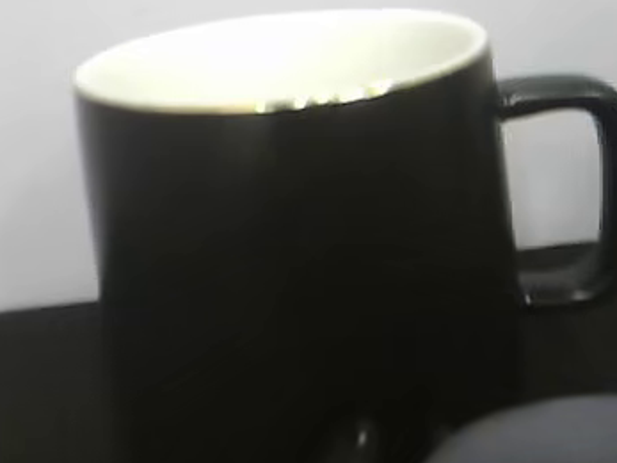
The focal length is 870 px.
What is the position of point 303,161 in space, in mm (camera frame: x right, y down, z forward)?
(-1, -11, 137)

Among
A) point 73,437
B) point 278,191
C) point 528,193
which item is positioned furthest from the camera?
point 528,193

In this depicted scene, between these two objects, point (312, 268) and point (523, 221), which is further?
point (523, 221)

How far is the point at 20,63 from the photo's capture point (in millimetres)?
247

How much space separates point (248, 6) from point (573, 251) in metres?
0.118

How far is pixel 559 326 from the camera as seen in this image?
21.8 cm

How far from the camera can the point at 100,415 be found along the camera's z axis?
0.210 m

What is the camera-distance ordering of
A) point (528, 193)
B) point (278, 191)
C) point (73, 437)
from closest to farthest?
point (278, 191), point (73, 437), point (528, 193)

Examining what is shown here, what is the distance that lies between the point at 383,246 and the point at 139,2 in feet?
0.421

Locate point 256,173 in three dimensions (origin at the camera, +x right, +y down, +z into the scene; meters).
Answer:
(-0.008, -0.009, 0.138)

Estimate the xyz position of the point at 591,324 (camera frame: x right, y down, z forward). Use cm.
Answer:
(7.2, 2.4, 21.7)

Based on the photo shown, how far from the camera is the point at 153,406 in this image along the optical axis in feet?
0.546

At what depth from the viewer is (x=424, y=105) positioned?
14.3 cm

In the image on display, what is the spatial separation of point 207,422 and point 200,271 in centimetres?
3.0

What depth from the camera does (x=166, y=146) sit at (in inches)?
5.55

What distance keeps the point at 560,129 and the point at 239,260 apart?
0.141 meters

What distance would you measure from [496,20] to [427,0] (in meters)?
0.020

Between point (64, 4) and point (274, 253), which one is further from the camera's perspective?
point (64, 4)

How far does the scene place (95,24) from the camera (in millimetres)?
243

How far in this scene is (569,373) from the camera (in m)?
0.200

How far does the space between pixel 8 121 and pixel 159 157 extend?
0.126 meters

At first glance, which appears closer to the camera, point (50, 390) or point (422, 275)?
point (422, 275)

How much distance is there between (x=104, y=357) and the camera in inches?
9.35
